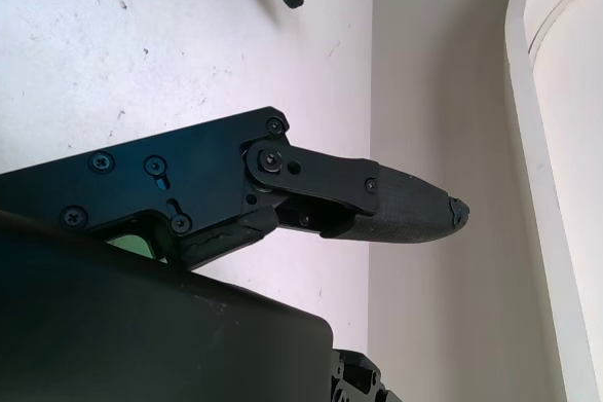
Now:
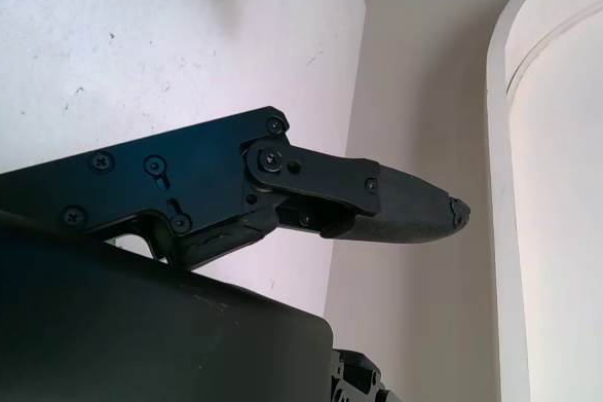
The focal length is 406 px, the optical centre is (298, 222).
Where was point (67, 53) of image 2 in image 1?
[105, 76]
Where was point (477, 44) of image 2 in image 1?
[491, 18]
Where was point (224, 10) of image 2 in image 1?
[246, 11]
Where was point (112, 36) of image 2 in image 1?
[146, 52]
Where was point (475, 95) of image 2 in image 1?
[494, 71]
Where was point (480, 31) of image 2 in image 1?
[492, 4]
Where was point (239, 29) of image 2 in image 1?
[262, 29]
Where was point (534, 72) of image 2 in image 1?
[553, 40]
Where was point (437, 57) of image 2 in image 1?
[450, 35]
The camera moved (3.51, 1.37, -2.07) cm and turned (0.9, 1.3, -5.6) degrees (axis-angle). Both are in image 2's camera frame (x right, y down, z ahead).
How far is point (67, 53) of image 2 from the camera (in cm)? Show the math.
Match in image 1: (105, 76)
Lens distortion: small
With the camera's turn undone = (105, 76) rotated by (-0.9, -1.3, 5.6) degrees = (110, 63)
Parallax in x = 110 - 67 = 43 px
Pixels from centre = 110 - 298 = -188 px
Depth = (focal length * move right - pixels from centre * move ahead) / parallax = (406 * 3.51 - (-188) * (-2.07)) / 43 = (1425.06 - 389.16) / 43 = 1035.9 / 43 = 24.1 cm
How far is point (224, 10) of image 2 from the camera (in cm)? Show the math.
Match in image 1: (246, 11)
Lens distortion: small
With the camera's turn undone = (246, 11) rotated by (-0.9, -1.3, 5.6) degrees = (258, 14)
Parallax in x = 258 - 224 = 34 px
Pixels from centre = 258 - 298 = -40 px
Depth = (focal length * move right - pixels from centre * move ahead) / parallax = (406 * 3.51 - (-40) * (-2.07)) / 34 = (1425.06 - 82.8) / 34 = 1342.26 / 34 = 39.5 cm
